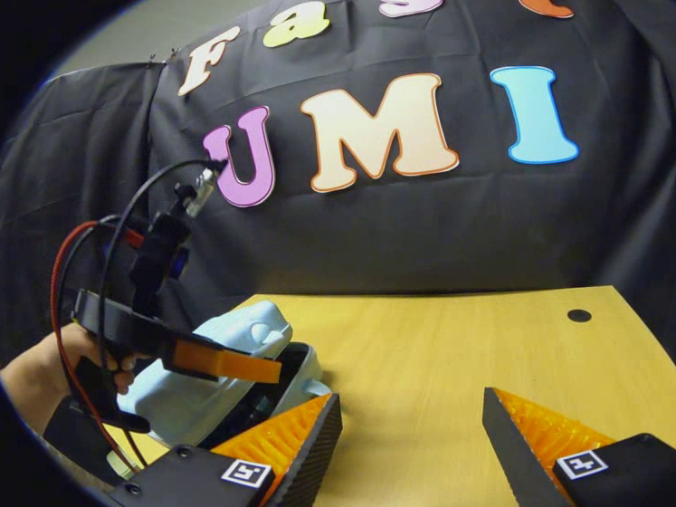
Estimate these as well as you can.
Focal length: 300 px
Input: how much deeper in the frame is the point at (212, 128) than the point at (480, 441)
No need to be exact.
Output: 0.55m
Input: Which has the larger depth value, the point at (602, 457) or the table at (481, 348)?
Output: the table at (481, 348)
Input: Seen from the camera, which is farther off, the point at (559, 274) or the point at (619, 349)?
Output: the point at (559, 274)
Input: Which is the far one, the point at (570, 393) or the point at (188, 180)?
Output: the point at (188, 180)
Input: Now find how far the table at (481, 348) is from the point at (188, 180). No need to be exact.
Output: 1.05m
